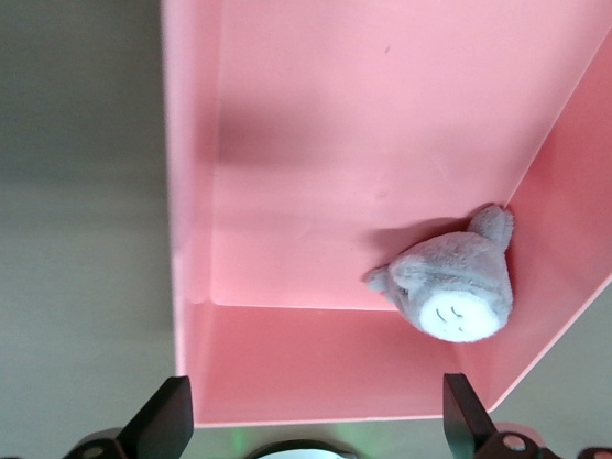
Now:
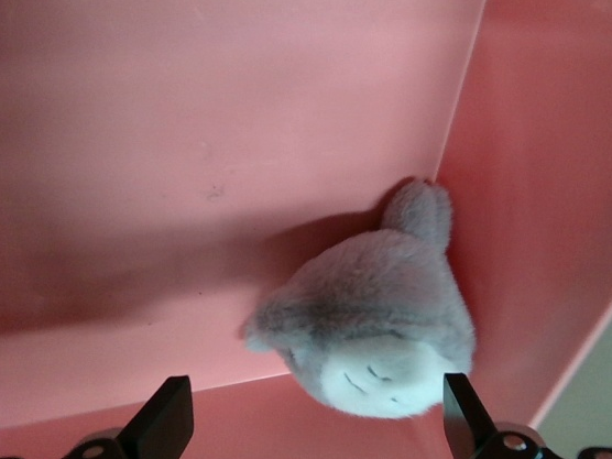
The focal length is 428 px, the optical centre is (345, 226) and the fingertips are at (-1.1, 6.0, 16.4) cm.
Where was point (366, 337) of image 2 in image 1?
[455, 290]
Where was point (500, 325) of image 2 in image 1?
[528, 301]
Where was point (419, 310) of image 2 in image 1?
[486, 282]
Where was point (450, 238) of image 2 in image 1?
[509, 244]
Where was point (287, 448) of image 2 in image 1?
[378, 353]
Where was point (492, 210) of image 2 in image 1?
[538, 233]
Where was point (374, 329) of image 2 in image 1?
[460, 287]
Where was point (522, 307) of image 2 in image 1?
[544, 292]
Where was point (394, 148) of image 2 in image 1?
[486, 185]
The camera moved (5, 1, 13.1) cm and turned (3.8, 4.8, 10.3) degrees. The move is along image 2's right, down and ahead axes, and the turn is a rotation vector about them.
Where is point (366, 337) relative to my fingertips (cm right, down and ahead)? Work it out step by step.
Same point in image 1: (455, 290)
Lens distortion: small
Corrected for the turn = (455, 290) rotated by (-3.8, -4.8, -10.3) degrees = (431, 300)
Disparity in x = 431 - 366 = 65 px
Pixels from centre = 431 - 345 = 86 px
Depth = (focal length * move right - pixels from centre * move ahead) / disparity = (428 * 5 - 86 * 13.1) / 65 = (2140 - 1126.6) / 65 = 1013.4 / 65 = 15.6 cm
Right of the camera = (x - centre x) * depth / focal length = (366 - 345) * 15.6 / 428 = 0.8 cm
Down from the camera = (y - centre y) * depth / focal length = (337 - 226) * 15.6 / 428 = 4.0 cm
From the fingertips = (right, down, depth) - fingertips = (0.8, 4.0, 15.6) - (-1.1, 6.0, 16.4) = (1.9, -2.0, -0.8) cm
Between the fingers? no
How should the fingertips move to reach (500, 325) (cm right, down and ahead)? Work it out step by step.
Same point in image 1: (528, 301)
Lens distortion: small
Corrected for the turn = (528, 301) rotated by (-3.8, -4.8, -10.3) degrees = (501, 297)
Disparity in y = 297 - 325 = -28 px
Pixels from centre = 297 - 226 = 71 px
Depth = (focal length * move down - pixels from centre * move ahead) / disparity = (428 * 1 - 71 * 13.1) / (-28) = (428 - 930.1) / (-28) = -502.1 / (-28) = 17.9 cm
Right of the camera = (x - centre x) * depth / focal length = (500 - 345) * 17.9 / 428 = 6.5 cm
Down from the camera = (y - centre y) * depth / focal length = (325 - 226) * 17.9 / 428 = 4.1 cm
From the fingertips = (right, down, depth) - fingertips = (6.5, 4.1, 17.9) - (-1.1, 6.0, 16.4) = (7.6, -1.9, 1.5) cm
Between the fingers? no
